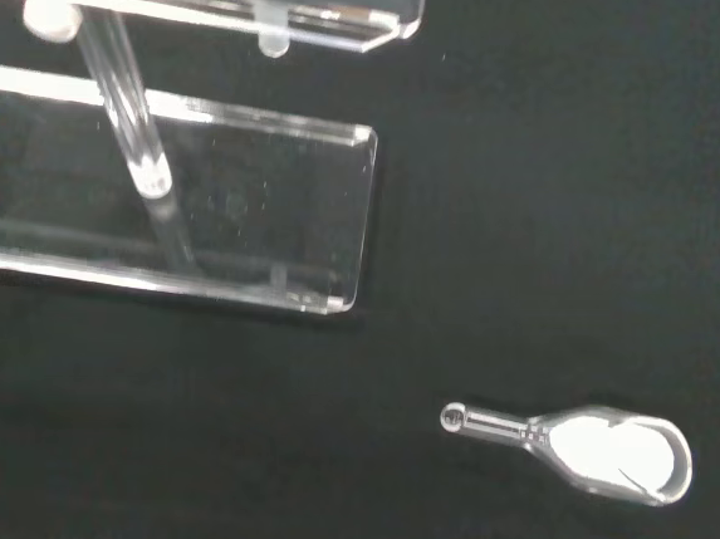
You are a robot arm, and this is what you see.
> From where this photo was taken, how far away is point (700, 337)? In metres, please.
0.364 m
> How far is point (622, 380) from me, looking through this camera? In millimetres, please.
353 mm
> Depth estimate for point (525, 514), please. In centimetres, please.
32.7 cm
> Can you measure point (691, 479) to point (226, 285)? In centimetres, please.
22.4 cm
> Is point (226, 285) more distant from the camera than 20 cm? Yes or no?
yes
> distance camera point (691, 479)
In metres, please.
0.339 m
